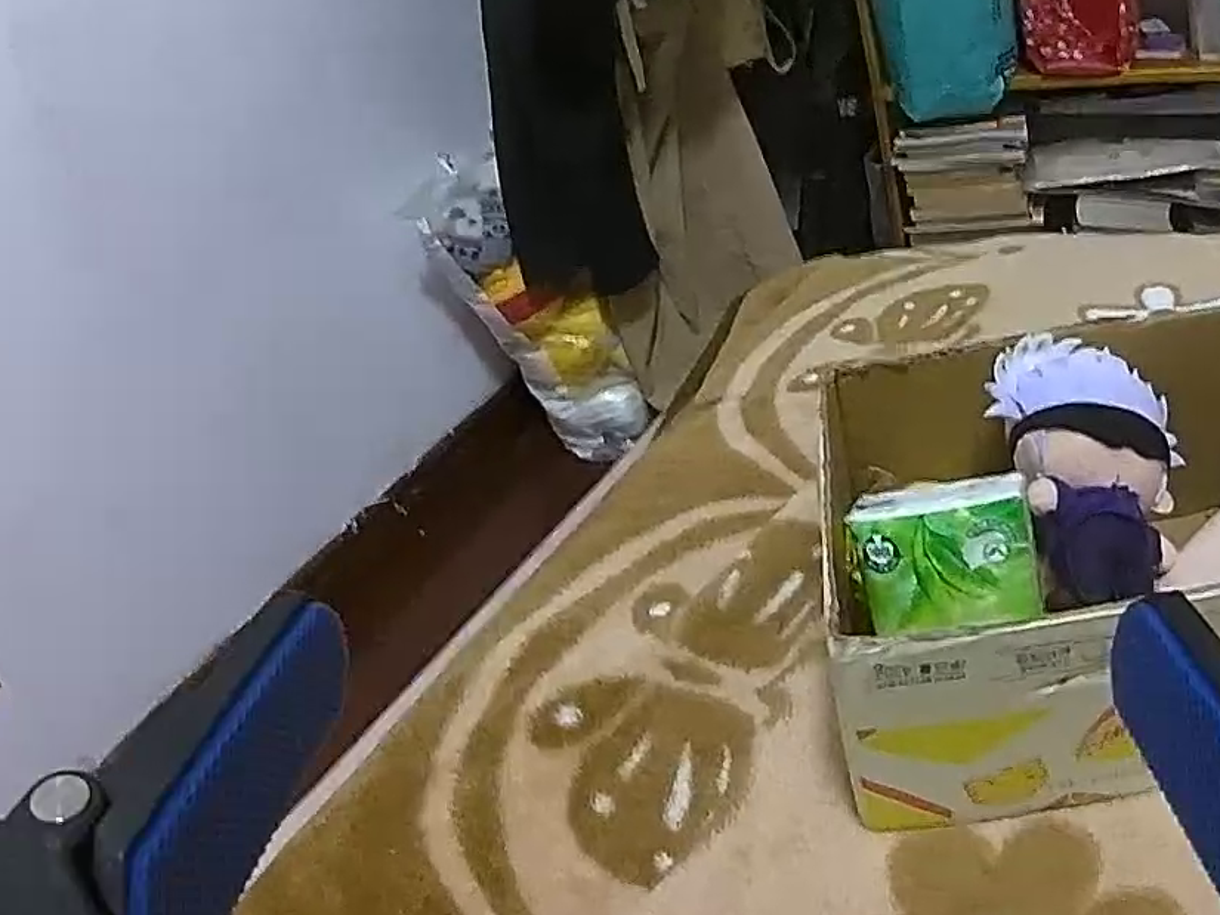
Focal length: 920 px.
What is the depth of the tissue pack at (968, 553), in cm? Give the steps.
True size ≈ 5.4 cm
Edge pixels: (852, 571), (1034, 544)
Apparent size = sqrt((1034 - 852)^2 + (571 - 544)^2) = 184 px
Depth = focal length * true size / apparent size = 920 * 5.4 / 184 = 27.0 cm
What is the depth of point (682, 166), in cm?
126.9
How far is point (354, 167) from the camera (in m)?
1.163
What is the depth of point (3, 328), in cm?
73.9
